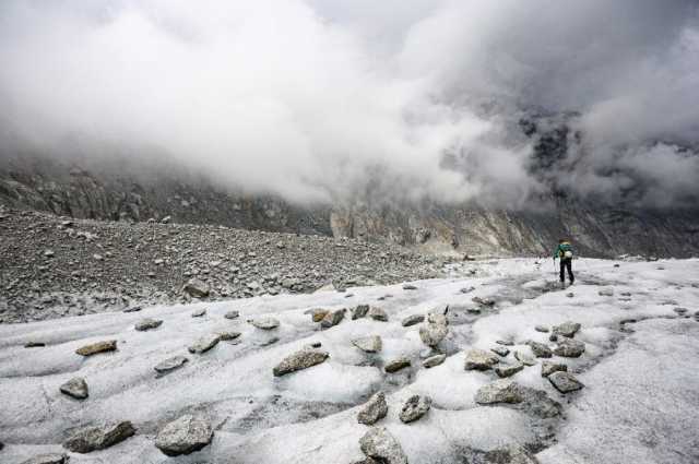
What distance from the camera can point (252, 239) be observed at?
19203 mm

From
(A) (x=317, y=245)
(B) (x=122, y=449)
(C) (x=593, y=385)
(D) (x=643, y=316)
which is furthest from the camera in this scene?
(A) (x=317, y=245)

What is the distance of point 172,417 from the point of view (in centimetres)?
484

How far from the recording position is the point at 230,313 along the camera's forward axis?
28.8 ft

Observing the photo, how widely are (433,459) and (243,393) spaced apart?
3.28m

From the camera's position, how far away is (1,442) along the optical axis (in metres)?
4.10

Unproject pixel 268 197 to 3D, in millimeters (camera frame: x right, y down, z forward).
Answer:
(-19024, -8172, 71500)

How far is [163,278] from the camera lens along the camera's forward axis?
1452cm

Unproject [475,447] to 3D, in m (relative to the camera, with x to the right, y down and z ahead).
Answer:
(1.63, 2.77, 3.94)

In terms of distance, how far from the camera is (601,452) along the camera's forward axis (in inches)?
144

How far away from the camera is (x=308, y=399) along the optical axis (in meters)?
5.22

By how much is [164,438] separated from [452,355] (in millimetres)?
5188

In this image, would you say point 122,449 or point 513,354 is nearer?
point 122,449

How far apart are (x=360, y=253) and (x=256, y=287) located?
312 inches

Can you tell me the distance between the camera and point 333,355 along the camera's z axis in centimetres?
641

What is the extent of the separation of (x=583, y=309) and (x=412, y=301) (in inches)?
191

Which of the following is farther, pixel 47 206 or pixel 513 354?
pixel 47 206

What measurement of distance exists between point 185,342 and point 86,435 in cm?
304

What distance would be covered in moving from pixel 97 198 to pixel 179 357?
1979 inches

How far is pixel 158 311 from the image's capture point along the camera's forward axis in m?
9.74

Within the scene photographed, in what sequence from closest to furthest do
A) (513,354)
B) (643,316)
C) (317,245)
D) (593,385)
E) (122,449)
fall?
(122,449)
(593,385)
(513,354)
(643,316)
(317,245)

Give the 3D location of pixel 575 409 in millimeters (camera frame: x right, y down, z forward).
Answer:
(3325, 2624, 4508)

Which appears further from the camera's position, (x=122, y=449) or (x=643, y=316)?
(x=643, y=316)
